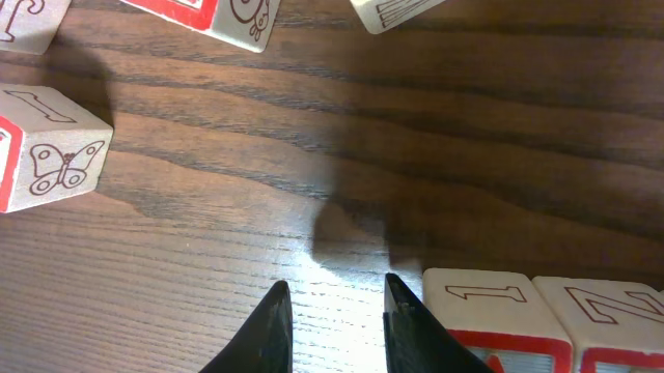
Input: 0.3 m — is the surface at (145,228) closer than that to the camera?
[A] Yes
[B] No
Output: [A] Yes
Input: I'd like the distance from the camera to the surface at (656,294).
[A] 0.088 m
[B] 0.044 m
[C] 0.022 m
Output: [A] 0.088 m
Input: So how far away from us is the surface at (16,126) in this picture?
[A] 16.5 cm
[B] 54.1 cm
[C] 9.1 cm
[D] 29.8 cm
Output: [C] 9.1 cm
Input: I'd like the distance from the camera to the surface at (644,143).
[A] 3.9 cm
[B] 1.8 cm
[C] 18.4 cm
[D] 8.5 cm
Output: [D] 8.5 cm
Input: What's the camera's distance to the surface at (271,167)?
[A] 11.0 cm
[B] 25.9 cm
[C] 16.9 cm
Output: [A] 11.0 cm
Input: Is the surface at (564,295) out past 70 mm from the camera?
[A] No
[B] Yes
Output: [B] Yes
